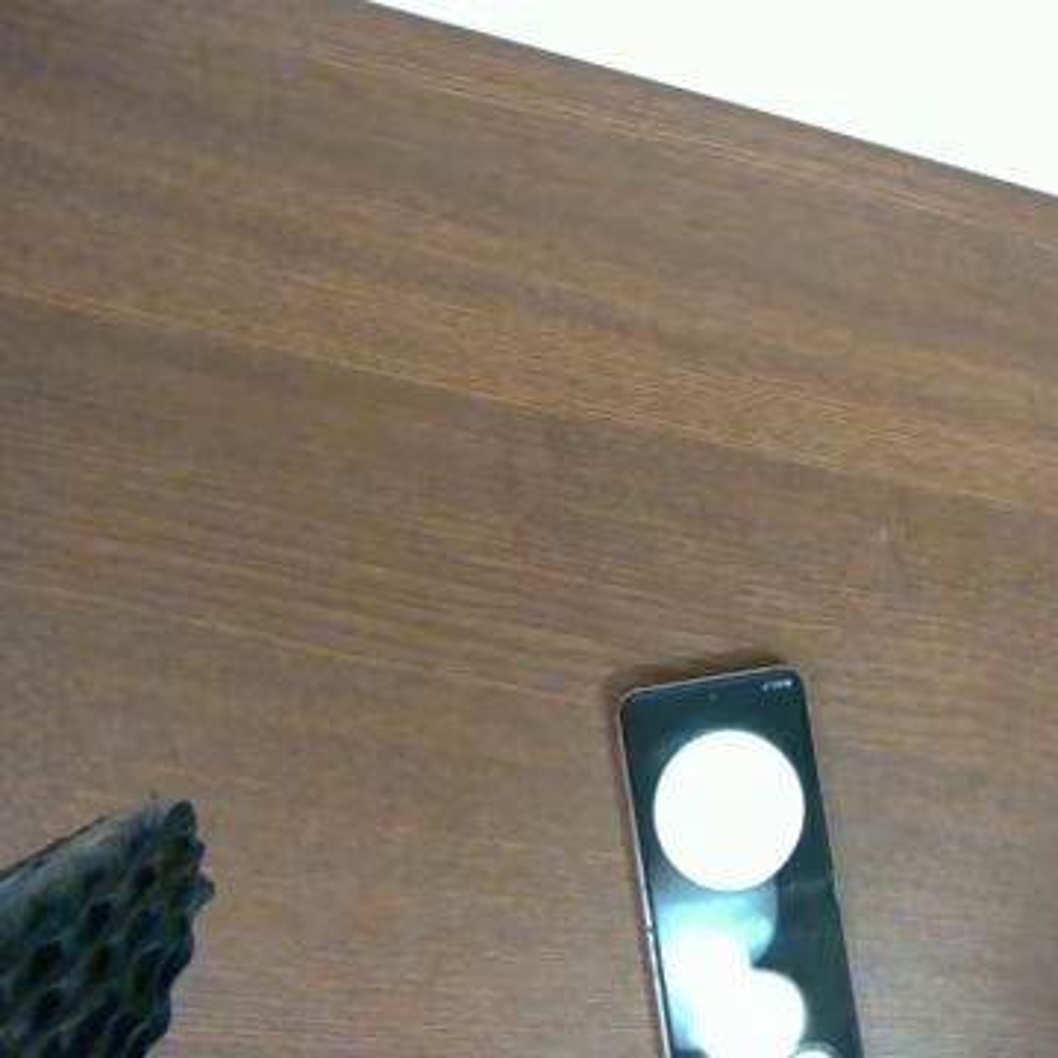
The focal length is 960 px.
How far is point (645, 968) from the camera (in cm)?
34.1
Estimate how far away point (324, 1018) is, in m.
0.32
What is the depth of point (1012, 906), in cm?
37.4
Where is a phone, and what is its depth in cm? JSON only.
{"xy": [753, 983], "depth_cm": 34.2}
